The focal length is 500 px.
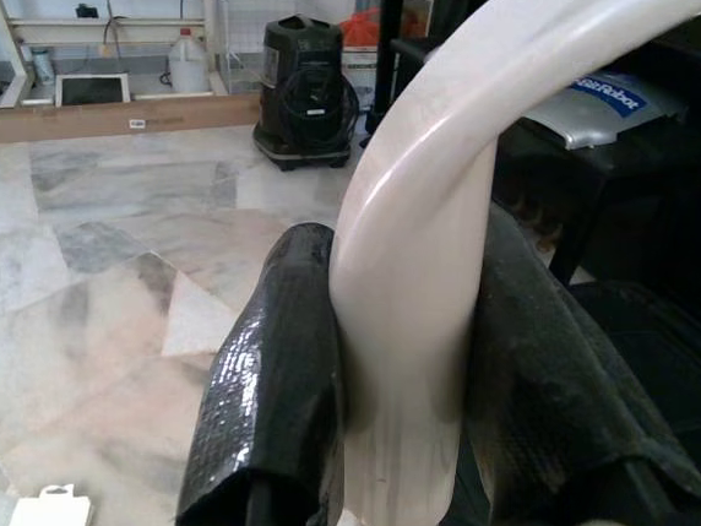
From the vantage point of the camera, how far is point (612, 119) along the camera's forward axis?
2.499 ft

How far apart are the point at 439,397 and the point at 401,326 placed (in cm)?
1.6

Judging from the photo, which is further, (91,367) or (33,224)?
(33,224)

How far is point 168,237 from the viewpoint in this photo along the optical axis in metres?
1.204

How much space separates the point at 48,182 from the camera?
1.353m

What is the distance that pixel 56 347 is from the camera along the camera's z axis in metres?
0.917

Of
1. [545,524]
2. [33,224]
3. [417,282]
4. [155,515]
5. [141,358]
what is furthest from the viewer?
[33,224]

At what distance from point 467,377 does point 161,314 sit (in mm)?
1020

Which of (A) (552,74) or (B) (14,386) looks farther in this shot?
(B) (14,386)

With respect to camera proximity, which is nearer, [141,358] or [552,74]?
[552,74]

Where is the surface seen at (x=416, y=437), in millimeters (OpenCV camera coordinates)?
(10, 27, 78)

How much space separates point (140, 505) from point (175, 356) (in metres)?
0.273

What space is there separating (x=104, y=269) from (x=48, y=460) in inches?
17.80

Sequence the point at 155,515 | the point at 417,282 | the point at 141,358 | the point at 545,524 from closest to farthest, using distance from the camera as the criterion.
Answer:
the point at 417,282 < the point at 545,524 < the point at 155,515 < the point at 141,358

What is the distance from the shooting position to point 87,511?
2.273 ft

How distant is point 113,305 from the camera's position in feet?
3.316

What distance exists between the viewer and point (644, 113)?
76.7 cm

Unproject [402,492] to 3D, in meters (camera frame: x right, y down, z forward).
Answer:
(0.009, 0.039, 0.086)

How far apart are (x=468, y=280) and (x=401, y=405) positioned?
0.074ft

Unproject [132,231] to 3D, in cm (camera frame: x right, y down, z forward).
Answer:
(-53.9, -8.0, 121.4)

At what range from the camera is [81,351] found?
91.7 centimetres

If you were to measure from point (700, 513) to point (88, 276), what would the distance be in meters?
1.175

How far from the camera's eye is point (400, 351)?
0.218 feet
